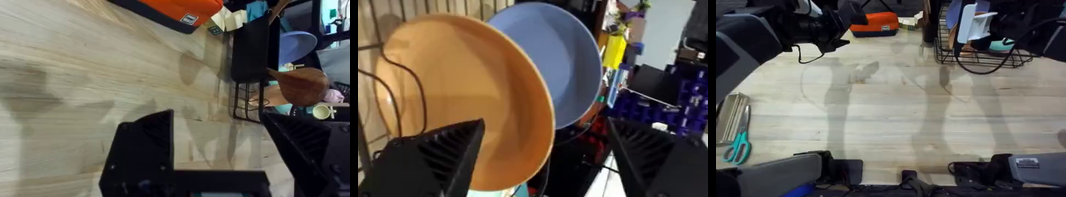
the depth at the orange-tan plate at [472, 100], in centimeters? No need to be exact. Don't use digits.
Twenty-seven centimetres
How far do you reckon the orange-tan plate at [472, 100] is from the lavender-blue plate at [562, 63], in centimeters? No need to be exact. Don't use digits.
Fourteen centimetres
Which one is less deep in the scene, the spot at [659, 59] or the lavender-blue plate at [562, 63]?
The lavender-blue plate at [562, 63]
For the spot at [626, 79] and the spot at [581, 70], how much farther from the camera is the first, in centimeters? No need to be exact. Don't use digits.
Two hundred two centimetres
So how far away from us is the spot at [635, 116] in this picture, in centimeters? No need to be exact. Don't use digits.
Four hundred three centimetres
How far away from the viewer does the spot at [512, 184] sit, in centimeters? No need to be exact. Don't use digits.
Twenty-six centimetres
